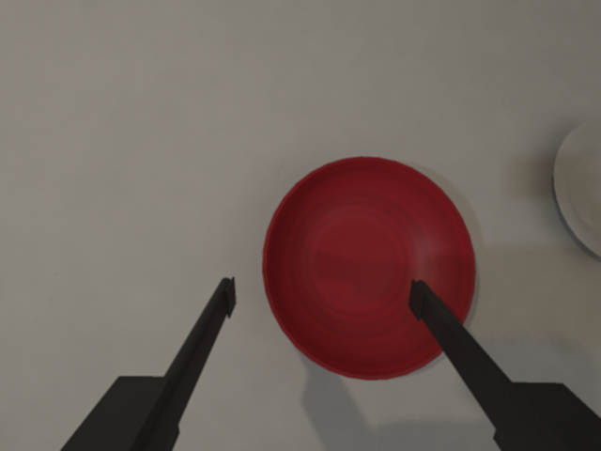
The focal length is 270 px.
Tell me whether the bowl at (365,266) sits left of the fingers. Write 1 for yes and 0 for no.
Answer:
0
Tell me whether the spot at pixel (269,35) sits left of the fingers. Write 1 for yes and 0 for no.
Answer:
1
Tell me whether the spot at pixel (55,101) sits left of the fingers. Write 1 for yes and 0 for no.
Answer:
1
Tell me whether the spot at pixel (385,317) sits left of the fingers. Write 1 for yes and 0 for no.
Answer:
0
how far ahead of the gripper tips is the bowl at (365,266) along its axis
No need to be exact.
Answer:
7 centimeters more.
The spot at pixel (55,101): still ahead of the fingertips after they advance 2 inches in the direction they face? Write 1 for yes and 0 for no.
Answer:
1
